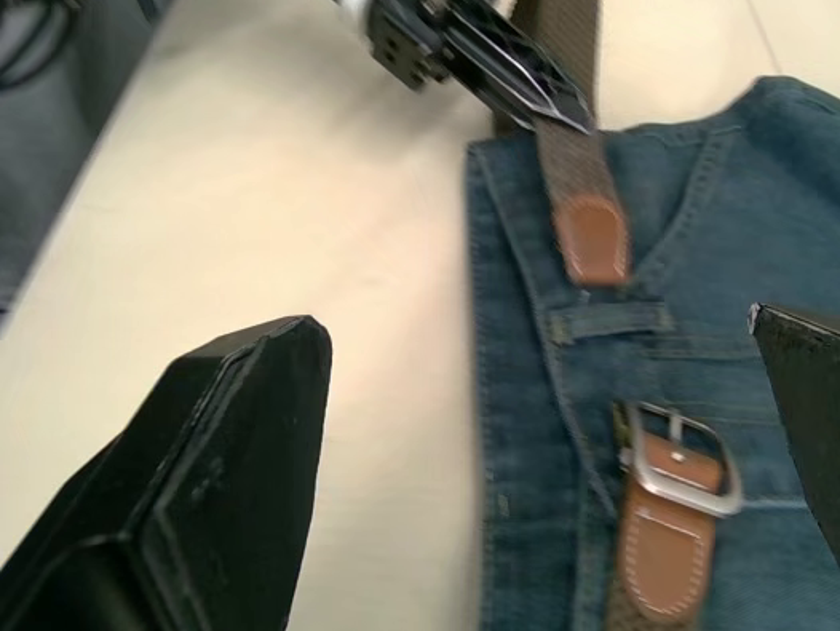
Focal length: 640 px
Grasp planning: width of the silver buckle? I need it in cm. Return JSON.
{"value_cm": 4.2}

